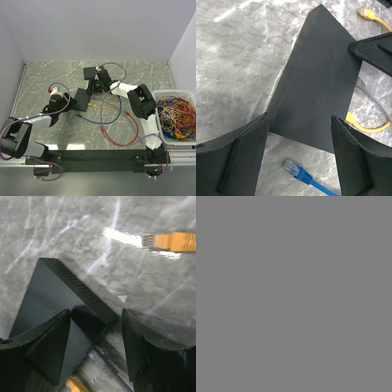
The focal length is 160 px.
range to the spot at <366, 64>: 278 mm
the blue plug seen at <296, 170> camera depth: 188 mm
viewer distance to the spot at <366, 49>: 197 mm
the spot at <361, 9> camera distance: 262 mm
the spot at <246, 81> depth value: 168 mm
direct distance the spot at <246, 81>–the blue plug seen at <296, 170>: 116 mm
